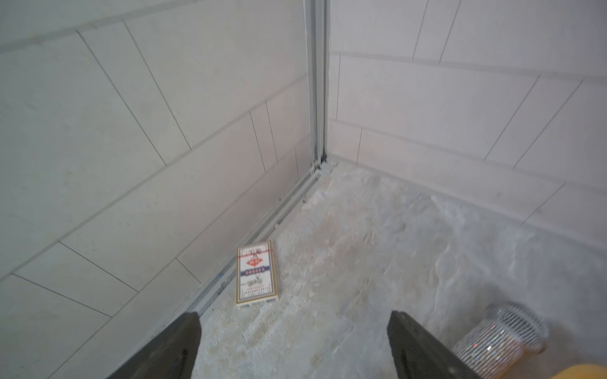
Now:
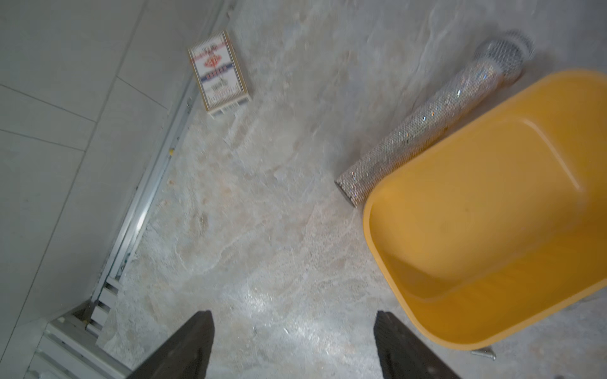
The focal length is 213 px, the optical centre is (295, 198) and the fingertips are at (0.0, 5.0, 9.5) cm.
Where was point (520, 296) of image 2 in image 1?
out of view
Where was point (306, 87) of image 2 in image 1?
[330, 300]
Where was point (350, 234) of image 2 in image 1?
out of view
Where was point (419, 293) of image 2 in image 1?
out of view
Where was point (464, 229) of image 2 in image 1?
out of view
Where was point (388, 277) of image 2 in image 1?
out of view
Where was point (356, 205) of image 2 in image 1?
out of view
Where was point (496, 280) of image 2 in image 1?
out of view
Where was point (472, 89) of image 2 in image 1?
[497, 352]
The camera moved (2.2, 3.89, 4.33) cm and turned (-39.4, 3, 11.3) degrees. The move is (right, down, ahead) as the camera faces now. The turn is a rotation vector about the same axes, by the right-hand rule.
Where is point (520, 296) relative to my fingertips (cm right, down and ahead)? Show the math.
In image 1: out of view, so can't triangulate
Estimated depth ≈ 20.3 cm
Right of the camera ≈ 21.6 cm
Down from the camera ≈ 8.7 cm
From the fingertips = (right, down, depth) - fingertips = (21.6, 8.7, 20.3) - (0.0, 5.0, 9.5) = (21.6, 3.7, 10.8) cm
Between the fingers? no
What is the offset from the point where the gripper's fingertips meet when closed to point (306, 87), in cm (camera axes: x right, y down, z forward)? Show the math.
In image 1: (330, 300)
Lens distortion: small, but non-square pixels can throw off triangulation
Estimated depth ≈ 27.6 cm
Right of the camera ≈ 1.4 cm
Down from the camera ≈ -13.5 cm
From the fingertips = (right, down, depth) - fingertips = (1.4, -13.5, 27.6) - (0.0, 5.0, 9.5) = (1.4, -18.5, 18.1) cm
Between the fingers? no
